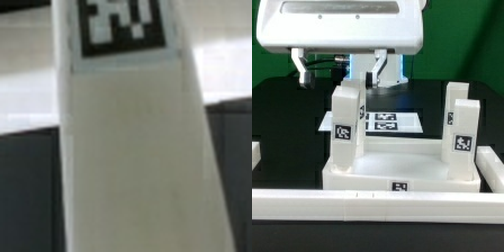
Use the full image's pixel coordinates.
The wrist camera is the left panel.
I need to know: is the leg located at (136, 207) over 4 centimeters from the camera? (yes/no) yes
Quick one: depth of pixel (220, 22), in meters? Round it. It's roughly 0.21 meters from the lens.
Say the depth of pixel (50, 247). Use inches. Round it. Roughly 12 inches.
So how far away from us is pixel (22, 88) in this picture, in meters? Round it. Somewhere near 0.20 meters.
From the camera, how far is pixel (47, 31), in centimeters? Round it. 21 centimeters.
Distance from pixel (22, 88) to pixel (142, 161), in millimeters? 122 millimeters
